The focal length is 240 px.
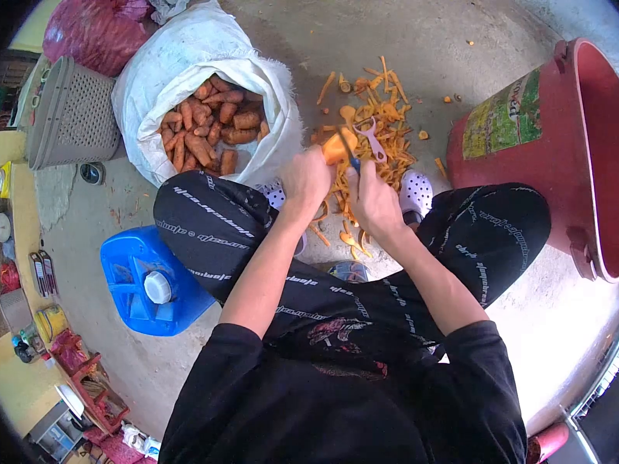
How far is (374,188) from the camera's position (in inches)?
12.74

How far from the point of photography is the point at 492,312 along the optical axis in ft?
2.250

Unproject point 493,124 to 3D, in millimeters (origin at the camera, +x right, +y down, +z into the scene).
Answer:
(365, -219, 333)

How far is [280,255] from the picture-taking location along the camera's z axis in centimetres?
32.1

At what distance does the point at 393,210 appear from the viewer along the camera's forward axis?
0.329m

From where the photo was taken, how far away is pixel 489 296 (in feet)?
0.912

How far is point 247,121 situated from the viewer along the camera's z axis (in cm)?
60.4

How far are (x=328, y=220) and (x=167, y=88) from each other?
1.948 feet

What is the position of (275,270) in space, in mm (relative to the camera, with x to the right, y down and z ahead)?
(-46, 51, 315)

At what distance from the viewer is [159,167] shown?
0.563 m

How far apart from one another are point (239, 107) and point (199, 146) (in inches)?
6.62

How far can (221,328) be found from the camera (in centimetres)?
27.2

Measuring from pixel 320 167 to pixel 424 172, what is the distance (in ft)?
1.439

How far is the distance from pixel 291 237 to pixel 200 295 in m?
0.322

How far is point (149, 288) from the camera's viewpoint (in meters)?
0.421

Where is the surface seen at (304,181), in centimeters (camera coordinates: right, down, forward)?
(-0.8, -7.4, 34.6)
